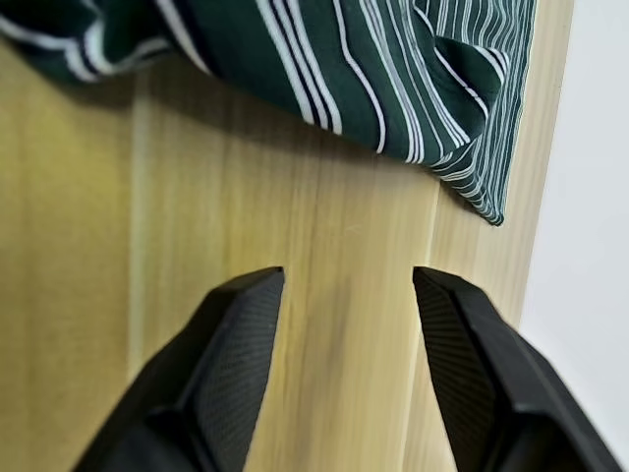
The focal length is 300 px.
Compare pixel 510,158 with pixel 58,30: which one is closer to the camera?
Pixel 58,30 is closer to the camera.
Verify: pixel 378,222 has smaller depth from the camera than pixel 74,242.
no
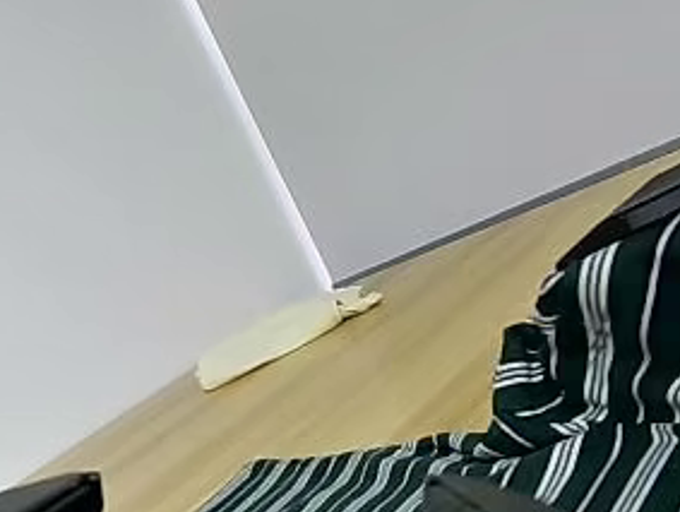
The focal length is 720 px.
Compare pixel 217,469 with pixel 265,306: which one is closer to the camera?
Pixel 217,469 is closer to the camera.
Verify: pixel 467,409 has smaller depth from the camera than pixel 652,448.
no
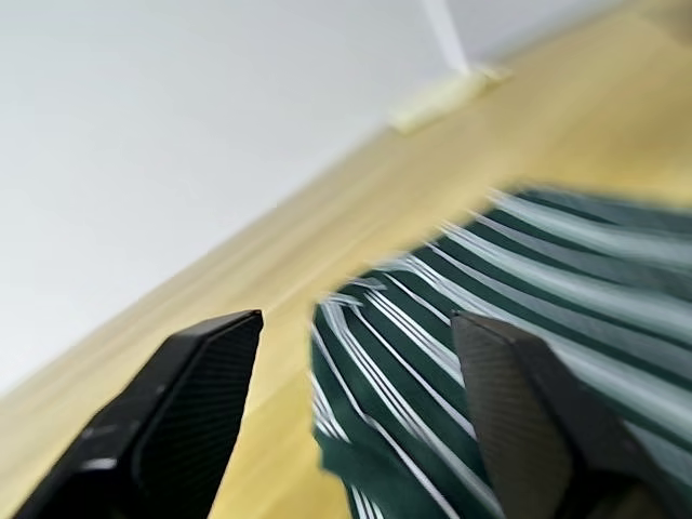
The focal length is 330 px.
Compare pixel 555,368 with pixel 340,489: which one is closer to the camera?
Pixel 555,368 is closer to the camera.
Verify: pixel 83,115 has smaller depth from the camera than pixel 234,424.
no
